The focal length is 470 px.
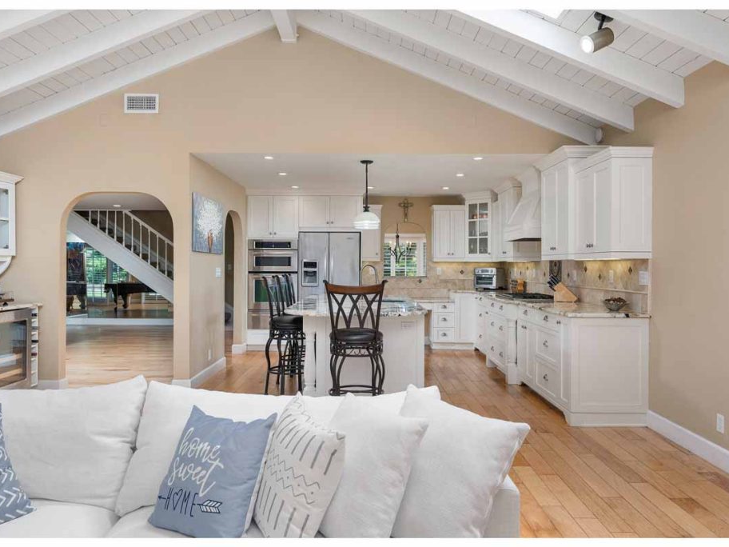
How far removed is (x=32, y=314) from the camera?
16.1 feet

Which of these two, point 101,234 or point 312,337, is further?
point 101,234

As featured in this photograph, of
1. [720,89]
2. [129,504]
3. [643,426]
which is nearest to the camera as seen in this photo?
[129,504]

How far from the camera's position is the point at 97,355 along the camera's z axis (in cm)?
693

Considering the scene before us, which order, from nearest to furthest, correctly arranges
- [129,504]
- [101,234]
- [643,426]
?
[129,504], [643,426], [101,234]

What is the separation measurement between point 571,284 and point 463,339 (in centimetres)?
233

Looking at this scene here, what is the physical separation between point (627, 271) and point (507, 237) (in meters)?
2.18

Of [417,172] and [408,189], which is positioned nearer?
[417,172]

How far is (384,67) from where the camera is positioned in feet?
16.6

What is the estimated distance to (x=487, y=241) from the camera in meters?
7.50

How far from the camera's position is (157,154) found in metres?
5.05

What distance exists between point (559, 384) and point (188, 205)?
4.13m

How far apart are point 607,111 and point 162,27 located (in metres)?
4.17

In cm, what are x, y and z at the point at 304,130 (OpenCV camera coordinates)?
(-65, -154, 505)

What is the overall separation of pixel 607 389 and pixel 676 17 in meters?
2.84

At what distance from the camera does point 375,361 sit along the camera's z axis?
4.20m

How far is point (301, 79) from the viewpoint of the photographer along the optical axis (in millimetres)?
5071

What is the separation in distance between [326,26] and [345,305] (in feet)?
9.66

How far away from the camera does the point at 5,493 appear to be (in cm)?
164

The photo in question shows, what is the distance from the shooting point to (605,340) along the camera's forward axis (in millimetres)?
4074

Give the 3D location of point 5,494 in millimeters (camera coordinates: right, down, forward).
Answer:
(-1252, 771, 1634)

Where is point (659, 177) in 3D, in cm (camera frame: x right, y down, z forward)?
(248, -81, 396)

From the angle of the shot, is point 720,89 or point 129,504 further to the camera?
point 720,89
